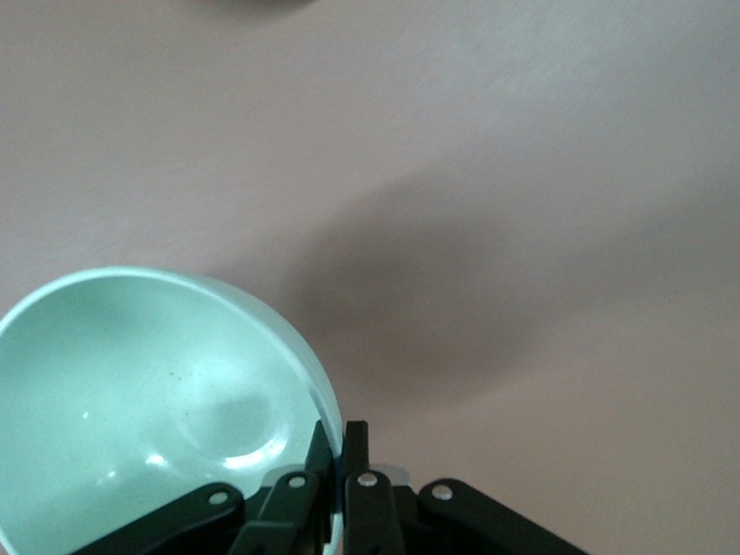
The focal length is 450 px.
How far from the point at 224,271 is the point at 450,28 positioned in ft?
0.601

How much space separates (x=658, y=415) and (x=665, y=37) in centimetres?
20.8

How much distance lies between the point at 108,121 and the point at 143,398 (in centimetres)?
16.8

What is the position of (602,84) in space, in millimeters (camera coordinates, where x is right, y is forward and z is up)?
(117, 225, 99)

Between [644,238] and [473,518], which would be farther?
[644,238]

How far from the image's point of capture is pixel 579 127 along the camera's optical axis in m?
0.231

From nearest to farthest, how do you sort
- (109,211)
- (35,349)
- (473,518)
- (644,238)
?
(473,518)
(35,349)
(644,238)
(109,211)

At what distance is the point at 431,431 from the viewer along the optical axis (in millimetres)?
282

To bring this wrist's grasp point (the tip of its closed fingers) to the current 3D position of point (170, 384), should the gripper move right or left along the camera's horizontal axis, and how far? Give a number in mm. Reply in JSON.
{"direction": "left", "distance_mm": 72}

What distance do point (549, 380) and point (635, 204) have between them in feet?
0.363

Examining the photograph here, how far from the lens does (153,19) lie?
0.239 metres

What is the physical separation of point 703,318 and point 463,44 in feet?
0.657

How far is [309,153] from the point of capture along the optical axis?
248mm

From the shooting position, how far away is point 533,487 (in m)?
0.285

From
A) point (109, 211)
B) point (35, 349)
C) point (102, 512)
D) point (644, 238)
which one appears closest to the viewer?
point (35, 349)

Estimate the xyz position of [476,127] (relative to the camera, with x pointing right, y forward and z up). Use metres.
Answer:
(0.055, 0.236, 0.080)

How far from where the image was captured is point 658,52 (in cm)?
22.0

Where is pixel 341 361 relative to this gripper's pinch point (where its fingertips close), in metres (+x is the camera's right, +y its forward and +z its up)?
(-0.008, 0.112, 0.009)

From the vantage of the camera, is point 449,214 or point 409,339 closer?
point 449,214

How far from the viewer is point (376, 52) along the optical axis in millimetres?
232

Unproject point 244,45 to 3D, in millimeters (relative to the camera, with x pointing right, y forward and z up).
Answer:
(-69, 237, 125)

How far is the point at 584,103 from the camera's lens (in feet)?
0.749

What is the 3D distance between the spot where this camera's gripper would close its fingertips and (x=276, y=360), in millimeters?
42

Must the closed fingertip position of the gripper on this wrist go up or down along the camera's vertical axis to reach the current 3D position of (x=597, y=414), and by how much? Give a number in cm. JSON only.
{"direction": "down", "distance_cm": 2.2}

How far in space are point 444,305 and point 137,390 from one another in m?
0.162

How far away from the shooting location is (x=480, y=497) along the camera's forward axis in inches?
4.26

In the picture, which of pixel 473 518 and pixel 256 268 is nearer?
pixel 473 518
